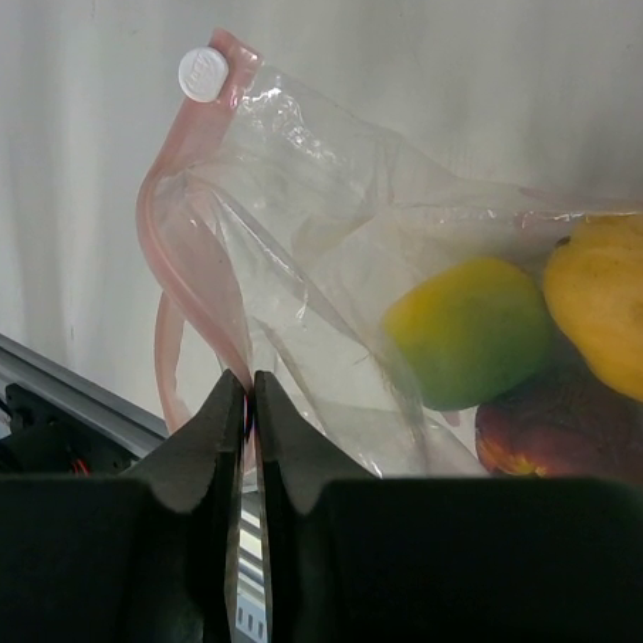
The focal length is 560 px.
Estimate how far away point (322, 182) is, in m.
0.32
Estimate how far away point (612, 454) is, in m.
0.24
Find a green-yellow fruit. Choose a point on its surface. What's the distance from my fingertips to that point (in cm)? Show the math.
Where the fingertips would meet: at (247, 381), depth ≈ 14.9 cm
Green-yellow fruit: at (469, 332), depth ≈ 26.4 cm
Ahead = object depth - fingertip depth = 26.4 - 14.9 = 11.5 cm
Right of the fingertips ≈ 10.4 cm
Down from the fingertips ≈ -0.8 cm
Total distance = √(ahead² + right² + down²) = √(11.5² + 10.4² + (-0.8)²) = 15.5 cm
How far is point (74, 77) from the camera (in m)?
0.43
